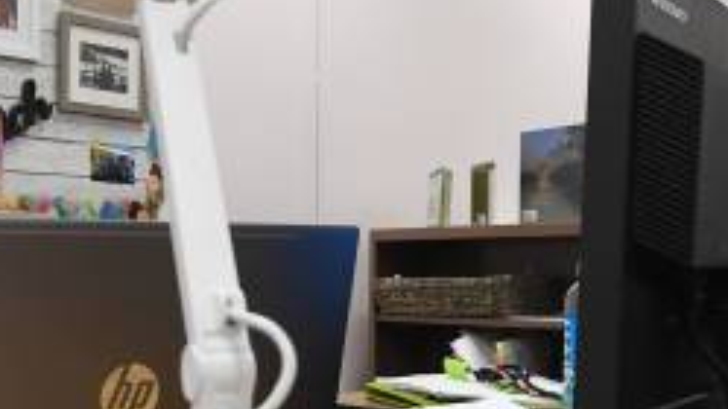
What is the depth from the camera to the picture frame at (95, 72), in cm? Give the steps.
Edge pixels: (101, 18), (101, 116)
True span parallel to the image plane ~ 22.1 cm
Span in the image = 116 - 18 = 98 px
Focal length ~ 1170 px
Distance from the camera = focal length * true span / span in the image = 1170 * 22.1 / 98 = 263.8 cm
